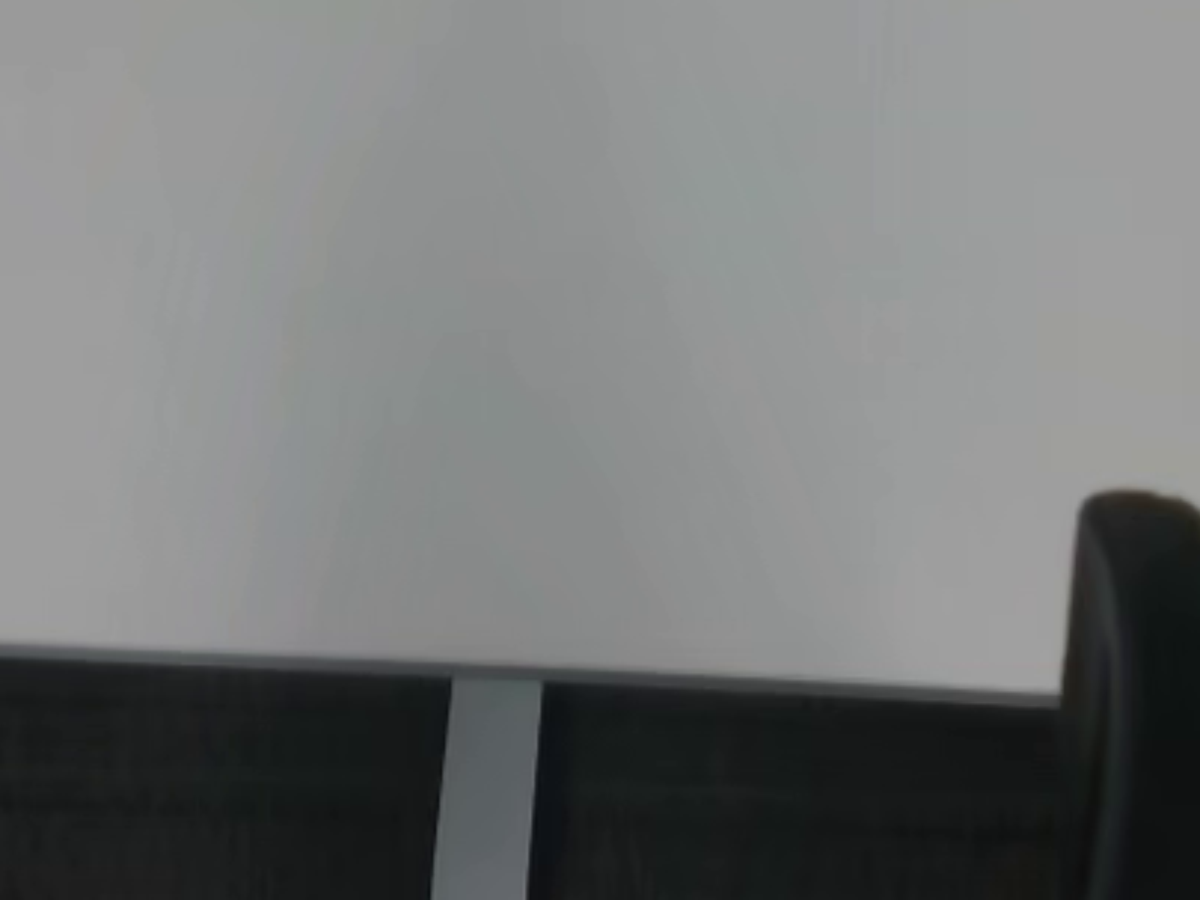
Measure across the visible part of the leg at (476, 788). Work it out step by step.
True size ≈ 6.4 cm
Endpoints: (442, 786), (533, 793)
Size in the image = √((533 − 442)² + (793 − 786)²) = 91 px
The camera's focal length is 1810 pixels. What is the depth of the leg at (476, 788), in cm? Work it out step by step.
Depth = focal length × true size / size in the image = 1810 × 6.4 / 91 = 127.3 cm
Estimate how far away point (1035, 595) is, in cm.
47.2
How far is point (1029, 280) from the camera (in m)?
0.51
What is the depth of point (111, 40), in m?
0.55
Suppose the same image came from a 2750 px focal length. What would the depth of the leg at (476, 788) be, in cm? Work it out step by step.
Depth = focal length × true size / size in the image = 2750 × 6.4 / 91 = 193.4 cm
